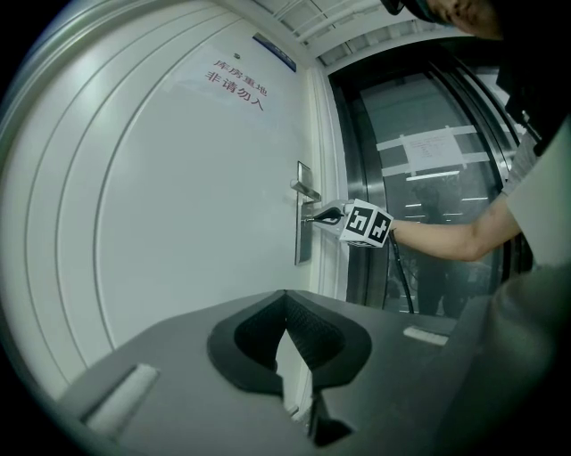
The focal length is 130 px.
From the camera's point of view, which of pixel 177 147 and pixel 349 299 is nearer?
pixel 177 147

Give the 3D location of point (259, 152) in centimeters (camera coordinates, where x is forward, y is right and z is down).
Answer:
(30.3, -6.3, -17.8)

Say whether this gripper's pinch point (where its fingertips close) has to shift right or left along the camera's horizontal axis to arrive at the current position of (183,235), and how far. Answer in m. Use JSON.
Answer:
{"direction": "left", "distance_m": 0.171}

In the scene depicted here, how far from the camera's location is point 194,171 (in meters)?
0.198

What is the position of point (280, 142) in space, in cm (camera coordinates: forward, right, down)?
(35.8, -1.2, -24.5)

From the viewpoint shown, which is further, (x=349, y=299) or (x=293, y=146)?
(x=349, y=299)

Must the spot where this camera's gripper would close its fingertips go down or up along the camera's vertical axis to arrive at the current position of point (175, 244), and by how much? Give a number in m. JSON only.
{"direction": "up", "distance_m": 0.023}

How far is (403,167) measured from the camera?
568 mm

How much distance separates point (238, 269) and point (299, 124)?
1.720ft

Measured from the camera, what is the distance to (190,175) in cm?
19.4

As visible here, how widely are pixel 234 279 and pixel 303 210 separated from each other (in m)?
0.273

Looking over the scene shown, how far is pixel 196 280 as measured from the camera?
7.69 inches

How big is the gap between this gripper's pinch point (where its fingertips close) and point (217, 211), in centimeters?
19.5

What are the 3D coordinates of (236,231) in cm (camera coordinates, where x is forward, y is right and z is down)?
(25.9, -9.5, 1.2)

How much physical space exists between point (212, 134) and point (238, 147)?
6.1 centimetres

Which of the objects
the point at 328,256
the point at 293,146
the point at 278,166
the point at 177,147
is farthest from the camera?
the point at 328,256

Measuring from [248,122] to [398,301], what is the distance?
39.11 inches

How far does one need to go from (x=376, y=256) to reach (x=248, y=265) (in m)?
0.667

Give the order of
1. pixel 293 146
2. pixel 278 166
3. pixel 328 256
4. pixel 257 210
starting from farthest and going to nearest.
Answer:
pixel 328 256 > pixel 293 146 > pixel 278 166 > pixel 257 210

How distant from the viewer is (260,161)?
30.7 cm

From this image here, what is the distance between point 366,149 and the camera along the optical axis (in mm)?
685

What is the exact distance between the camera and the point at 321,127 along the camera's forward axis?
0.496 meters

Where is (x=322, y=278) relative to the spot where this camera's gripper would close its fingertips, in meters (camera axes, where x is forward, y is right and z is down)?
(0.323, 0.121, 0.130)

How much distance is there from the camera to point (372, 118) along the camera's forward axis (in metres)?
0.670

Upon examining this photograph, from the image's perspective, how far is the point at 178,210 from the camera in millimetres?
182

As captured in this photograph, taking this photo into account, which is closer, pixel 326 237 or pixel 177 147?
pixel 177 147

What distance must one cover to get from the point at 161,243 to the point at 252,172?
9.00 inches
